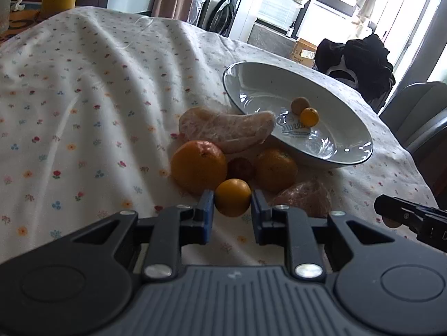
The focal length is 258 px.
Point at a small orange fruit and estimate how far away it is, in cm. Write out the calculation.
Position in the image: (232, 197)
Endpoints: (230, 217), (233, 178)
Size in the image = √((233 - 230)² + (217 - 178)²) = 39 px
Physical size ≈ 2.1 cm
Depth = focal length × physical size / size in the image = 258 × 2.1 / 39 = 13.9 cm
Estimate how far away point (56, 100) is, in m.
0.214
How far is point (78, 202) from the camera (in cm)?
15.1
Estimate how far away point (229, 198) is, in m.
0.133
